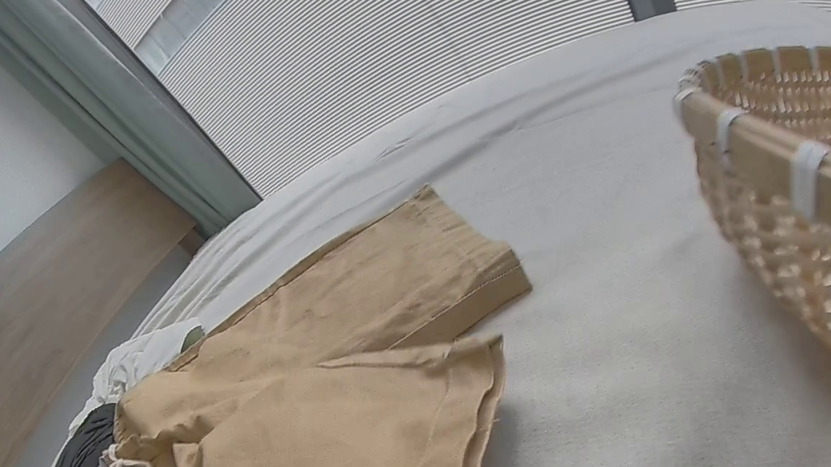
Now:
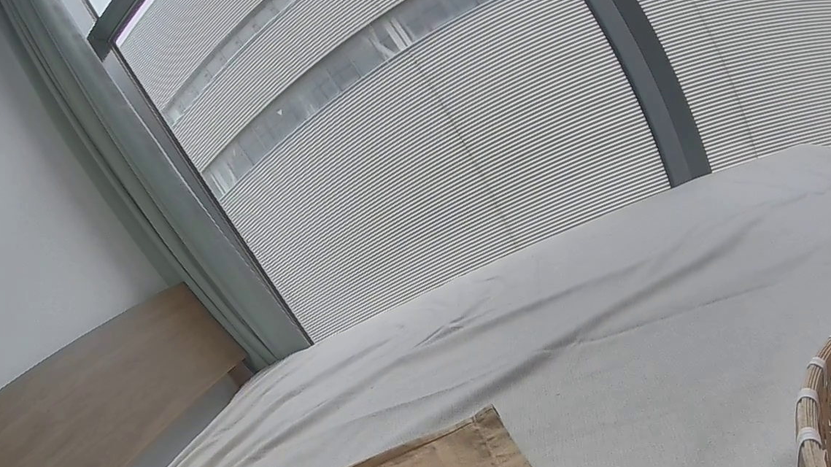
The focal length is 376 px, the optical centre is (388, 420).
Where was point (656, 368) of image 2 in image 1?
[588, 137]
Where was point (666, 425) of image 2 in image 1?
[591, 170]
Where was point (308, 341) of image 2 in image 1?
[258, 198]
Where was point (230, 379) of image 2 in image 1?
[181, 248]
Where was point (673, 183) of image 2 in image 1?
[635, 20]
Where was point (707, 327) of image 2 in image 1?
[641, 108]
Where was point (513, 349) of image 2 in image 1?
[454, 148]
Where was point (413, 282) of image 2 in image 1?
[364, 125]
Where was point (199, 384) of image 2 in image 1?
[152, 257]
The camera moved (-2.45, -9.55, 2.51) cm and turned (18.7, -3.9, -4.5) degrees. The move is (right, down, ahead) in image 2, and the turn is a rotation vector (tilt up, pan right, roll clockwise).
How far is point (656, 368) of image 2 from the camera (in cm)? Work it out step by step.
In image 1: (588, 137)
Lens distortion: too large to triangulate
Estimated depth ~ 28.8 cm
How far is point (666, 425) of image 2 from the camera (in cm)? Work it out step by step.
In image 1: (591, 170)
Lens distortion: too large to triangulate
Estimated depth ~ 23.8 cm
